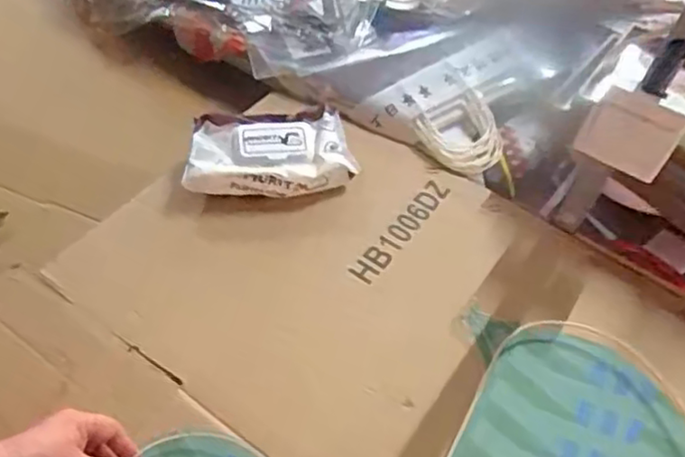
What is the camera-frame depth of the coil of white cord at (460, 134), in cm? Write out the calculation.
Edges: (444, 101), (480, 174)
Physical span across the view ≈ 10.7 cm
Span in the image = √((480 - 444)² + (174 - 101)²) = 81 px
Focal length ≈ 660 px
Distance from the camera = focal length · physical span / span in the image = 660 · 10.7 / 81 = 87.2 cm
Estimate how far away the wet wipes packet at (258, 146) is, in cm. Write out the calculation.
Edges: (181, 179), (358, 167)
Physical span across the view ≈ 22.2 cm
Span in the image = √((358 - 181)² + (179 - 167)²) = 177 px
Distance from the camera = focal length · physical span / span in the image = 660 · 22.2 / 177 = 82.8 cm
